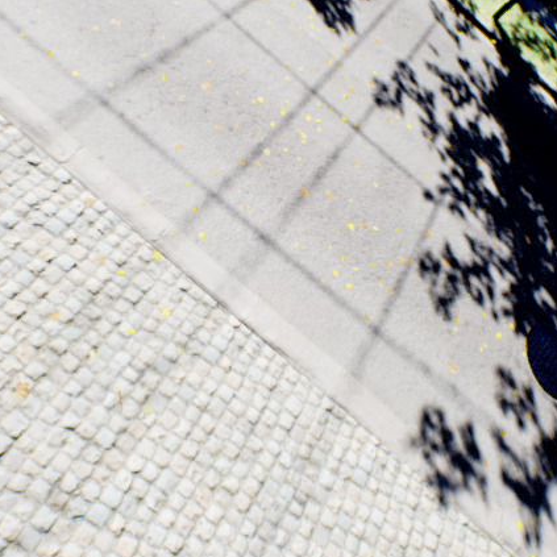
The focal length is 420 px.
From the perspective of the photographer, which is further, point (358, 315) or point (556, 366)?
point (556, 366)

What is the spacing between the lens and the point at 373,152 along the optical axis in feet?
21.8

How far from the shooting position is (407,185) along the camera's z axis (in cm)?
676

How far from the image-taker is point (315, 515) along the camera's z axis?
4619 millimetres

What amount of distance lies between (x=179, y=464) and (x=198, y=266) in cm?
199

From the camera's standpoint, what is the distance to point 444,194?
7078 millimetres

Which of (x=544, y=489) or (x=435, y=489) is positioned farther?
(x=544, y=489)

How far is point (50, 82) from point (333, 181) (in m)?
3.92

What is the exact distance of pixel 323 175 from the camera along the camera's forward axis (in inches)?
237

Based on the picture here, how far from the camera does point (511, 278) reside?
23.5 feet

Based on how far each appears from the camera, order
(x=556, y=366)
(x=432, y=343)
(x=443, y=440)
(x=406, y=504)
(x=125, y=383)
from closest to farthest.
1. (x=125, y=383)
2. (x=406, y=504)
3. (x=443, y=440)
4. (x=432, y=343)
5. (x=556, y=366)

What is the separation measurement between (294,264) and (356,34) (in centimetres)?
486

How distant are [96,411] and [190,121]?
358 centimetres

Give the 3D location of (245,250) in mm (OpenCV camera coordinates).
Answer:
(-413, -362, 5134)

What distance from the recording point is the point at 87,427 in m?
3.89

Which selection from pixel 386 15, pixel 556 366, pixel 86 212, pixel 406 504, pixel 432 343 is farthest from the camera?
pixel 386 15

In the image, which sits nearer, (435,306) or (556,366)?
(435,306)

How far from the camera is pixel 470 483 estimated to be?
5.64 m

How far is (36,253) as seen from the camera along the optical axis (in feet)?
13.3

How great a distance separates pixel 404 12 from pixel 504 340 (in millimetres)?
6604

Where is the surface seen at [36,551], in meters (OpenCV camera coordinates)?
(-1.97, 2.18, 3.56)

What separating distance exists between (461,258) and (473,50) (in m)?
5.30

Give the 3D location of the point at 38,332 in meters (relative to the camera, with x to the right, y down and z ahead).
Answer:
(-2.25, 0.49, 3.88)
